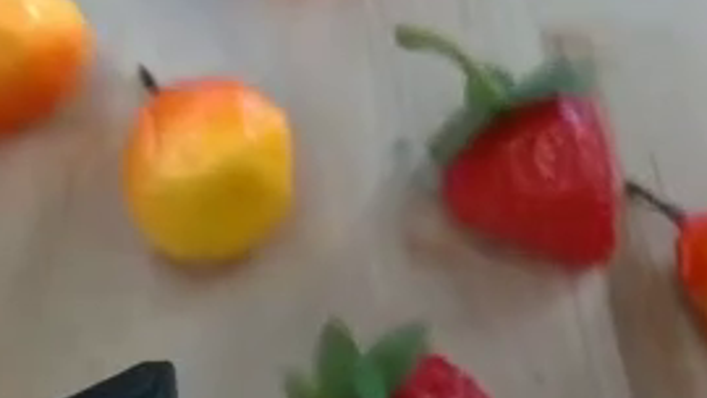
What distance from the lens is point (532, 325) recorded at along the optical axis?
154 millimetres

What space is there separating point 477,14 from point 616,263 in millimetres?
63

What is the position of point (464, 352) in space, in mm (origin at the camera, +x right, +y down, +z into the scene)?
(20, 28, 151)

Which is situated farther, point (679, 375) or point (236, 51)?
point (236, 51)

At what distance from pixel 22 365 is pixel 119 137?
0.047 meters

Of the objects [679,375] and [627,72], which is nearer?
[679,375]

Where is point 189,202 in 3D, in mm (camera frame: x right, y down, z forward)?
(-26, 1, 139)

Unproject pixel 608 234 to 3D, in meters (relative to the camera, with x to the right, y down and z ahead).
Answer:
(0.046, 0.006, 0.151)

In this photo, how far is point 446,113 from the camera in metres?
0.174

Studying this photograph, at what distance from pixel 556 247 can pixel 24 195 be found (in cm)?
9.8

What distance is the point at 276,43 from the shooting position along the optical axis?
181 mm

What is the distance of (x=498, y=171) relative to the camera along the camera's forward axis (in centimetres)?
14.3

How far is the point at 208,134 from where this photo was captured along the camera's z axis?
0.456 feet

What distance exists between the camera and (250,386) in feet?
0.483

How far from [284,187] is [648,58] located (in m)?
0.087

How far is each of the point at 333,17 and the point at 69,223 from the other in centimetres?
6.9

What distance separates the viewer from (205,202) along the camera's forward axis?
5.49 inches

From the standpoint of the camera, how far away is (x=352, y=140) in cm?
17.1

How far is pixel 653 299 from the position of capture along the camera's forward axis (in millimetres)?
157

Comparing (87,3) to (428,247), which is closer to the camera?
(428,247)

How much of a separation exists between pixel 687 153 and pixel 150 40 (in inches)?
4.42
